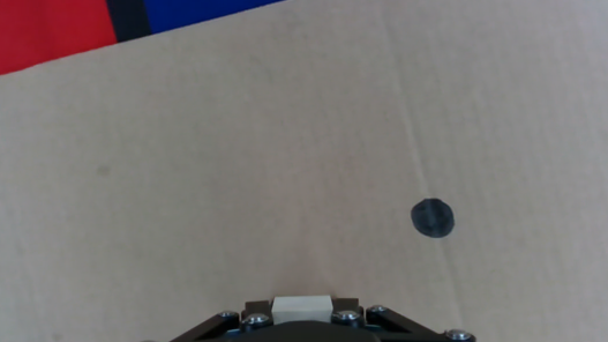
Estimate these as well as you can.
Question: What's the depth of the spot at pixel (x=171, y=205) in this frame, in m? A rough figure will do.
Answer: 0.29 metres

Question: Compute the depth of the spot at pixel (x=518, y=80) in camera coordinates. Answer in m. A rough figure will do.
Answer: 0.28 metres

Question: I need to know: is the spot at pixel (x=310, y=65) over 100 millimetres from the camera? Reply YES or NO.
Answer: YES

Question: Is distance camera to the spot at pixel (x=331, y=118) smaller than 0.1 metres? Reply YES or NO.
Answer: NO

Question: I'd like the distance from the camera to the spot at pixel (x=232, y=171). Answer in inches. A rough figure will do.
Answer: 11 inches

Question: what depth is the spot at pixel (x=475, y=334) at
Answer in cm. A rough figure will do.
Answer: 28 centimetres

